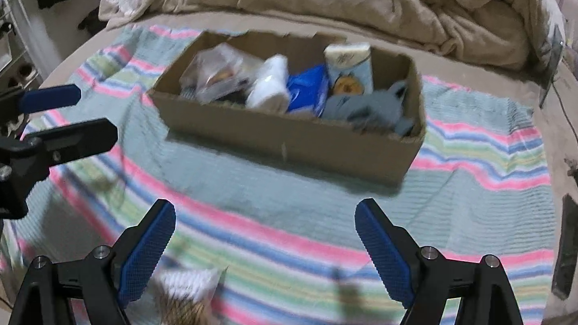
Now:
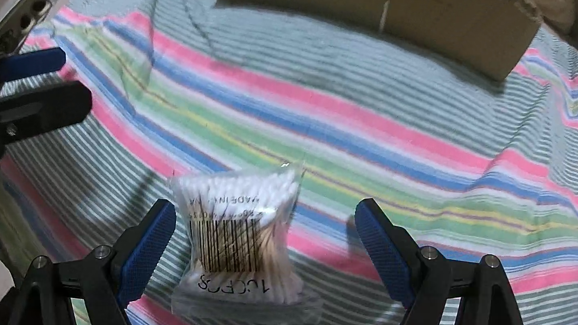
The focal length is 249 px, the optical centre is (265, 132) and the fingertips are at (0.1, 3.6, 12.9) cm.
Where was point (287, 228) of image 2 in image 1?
[213, 303]
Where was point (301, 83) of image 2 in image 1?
[223, 209]
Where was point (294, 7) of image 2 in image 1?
[223, 142]
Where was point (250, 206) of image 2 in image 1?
[188, 290]
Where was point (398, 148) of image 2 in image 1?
[293, 251]
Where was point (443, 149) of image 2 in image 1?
[329, 250]
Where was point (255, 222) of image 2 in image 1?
[191, 300]
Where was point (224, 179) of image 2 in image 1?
[173, 273]
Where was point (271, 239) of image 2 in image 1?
[204, 309]
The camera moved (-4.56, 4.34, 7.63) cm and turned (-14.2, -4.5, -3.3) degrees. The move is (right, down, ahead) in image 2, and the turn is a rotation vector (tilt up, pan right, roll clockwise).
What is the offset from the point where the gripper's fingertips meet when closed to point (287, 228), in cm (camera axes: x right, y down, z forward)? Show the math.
Same point in image 1: (213, 303)
Lens distortion: too large to triangulate
Estimated depth ≈ 13.1 cm
Right of the camera ≈ 1.3 cm
Down from the camera ≈ 5.4 cm
Offset = (right, down, depth) − fingertips = (1.3, 5.4, 13.1) − (0.1, 3.6, 12.9) = (1.2, 1.8, 0.2) cm
Between the fingers? maybe
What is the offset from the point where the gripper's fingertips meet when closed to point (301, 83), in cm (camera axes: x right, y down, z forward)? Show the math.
Same point in image 1: (223, 209)
Lens distortion: too large to triangulate
Estimated depth ≈ 15.4 cm
Right of the camera = (x − centre x) × depth / focal length = (301 − 265) × 15.4 / 249 = 2.2 cm
Down from the camera = (y − centre y) × depth / focal length = (83 − 132) × 15.4 / 249 = -3.0 cm
Offset = (right, down, depth) − fingertips = (2.2, -3.0, 15.4) − (0.1, 3.6, 12.9) = (2.1, -6.6, 2.5) cm
Between the fingers? no
